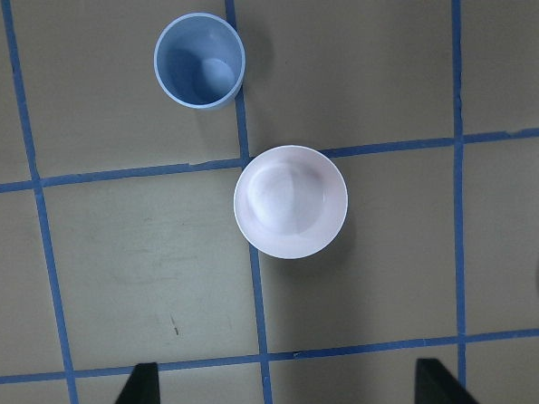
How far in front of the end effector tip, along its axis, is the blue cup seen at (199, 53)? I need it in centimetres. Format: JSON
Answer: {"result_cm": 30.9}
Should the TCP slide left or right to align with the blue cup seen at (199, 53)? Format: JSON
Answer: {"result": "left"}
